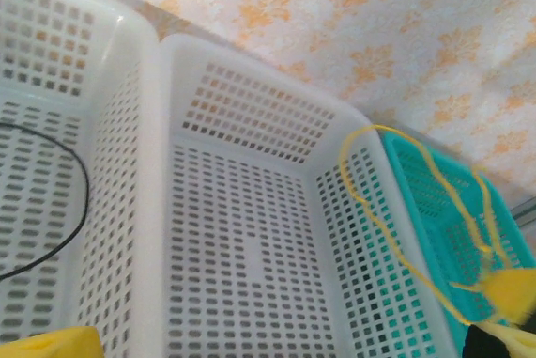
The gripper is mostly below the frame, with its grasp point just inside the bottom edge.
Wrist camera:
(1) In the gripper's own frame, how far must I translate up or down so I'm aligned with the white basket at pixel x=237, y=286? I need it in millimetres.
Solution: Go 146 millimetres down.
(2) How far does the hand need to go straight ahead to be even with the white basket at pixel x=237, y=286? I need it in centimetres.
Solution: 21.0 centimetres ahead.
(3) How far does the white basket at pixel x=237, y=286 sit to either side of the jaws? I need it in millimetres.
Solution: Something like 40 millimetres left.
